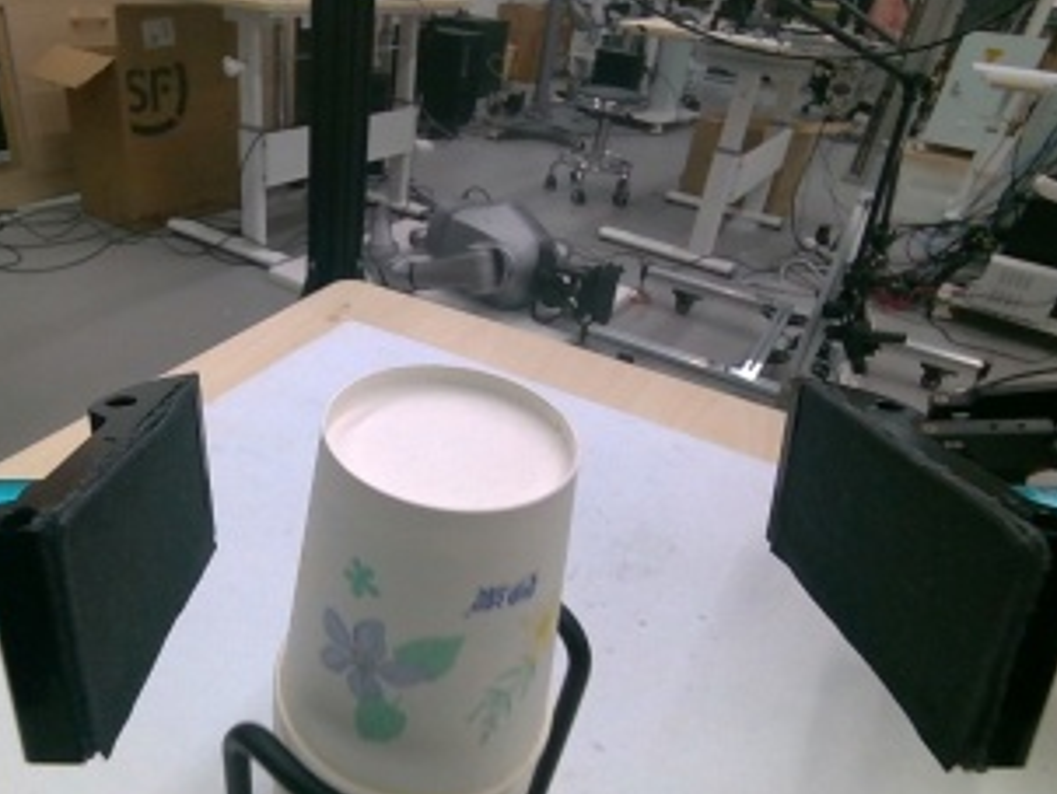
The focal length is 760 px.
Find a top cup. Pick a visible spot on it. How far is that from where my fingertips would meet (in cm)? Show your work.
Where the fingertips would meet: pixel (488, 462), depth ≈ 11.4 cm
Top cup: pixel (442, 557), depth ≈ 13.9 cm
Forward = object depth - fingertip depth = 13.9 - 11.4 = 2.5 cm
Right of the fingertips ≈ -0.6 cm
Down from the fingertips ≈ 1.9 cm
Distance = √(forward² + right² + down²) = √(2.5² + (-0.6)² + 1.9²) = 3.2 cm
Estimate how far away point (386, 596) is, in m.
0.146
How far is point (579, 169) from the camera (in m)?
3.334
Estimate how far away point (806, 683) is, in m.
0.359
